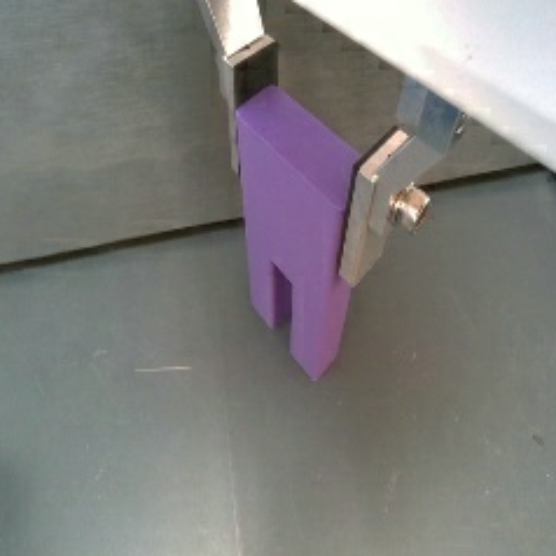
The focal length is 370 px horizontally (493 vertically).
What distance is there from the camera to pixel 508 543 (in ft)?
0.536

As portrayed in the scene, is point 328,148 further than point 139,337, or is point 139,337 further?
point 139,337

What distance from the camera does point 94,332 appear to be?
0.208 meters

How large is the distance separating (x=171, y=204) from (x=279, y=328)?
0.090 m

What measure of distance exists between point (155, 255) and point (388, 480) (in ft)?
0.545

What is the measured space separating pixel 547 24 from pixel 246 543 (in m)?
0.169

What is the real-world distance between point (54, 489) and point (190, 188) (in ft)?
0.462

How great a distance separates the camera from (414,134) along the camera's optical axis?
10.4 centimetres

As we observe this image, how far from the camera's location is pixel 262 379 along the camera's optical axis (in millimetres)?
197

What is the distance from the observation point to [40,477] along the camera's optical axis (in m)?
0.174

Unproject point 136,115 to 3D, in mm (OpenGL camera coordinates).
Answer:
(-84, 73, -217)

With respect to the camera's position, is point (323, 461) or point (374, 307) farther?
point (374, 307)

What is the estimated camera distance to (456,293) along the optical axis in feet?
0.729

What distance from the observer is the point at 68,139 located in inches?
8.41

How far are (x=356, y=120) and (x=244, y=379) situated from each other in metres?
0.142

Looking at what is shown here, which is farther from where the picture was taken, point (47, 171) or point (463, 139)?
point (463, 139)

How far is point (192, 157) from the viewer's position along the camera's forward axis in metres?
0.226

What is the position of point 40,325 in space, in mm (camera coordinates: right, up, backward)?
(-137, -21, -210)

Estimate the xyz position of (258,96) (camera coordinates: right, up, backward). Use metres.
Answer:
(-0.008, 0.055, -0.147)

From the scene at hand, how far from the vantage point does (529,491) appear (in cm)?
17.3

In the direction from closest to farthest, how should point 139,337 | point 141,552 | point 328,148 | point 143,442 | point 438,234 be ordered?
1. point 328,148
2. point 141,552
3. point 143,442
4. point 139,337
5. point 438,234

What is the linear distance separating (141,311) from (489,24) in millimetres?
198

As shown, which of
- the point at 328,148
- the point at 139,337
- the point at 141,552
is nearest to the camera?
the point at 328,148
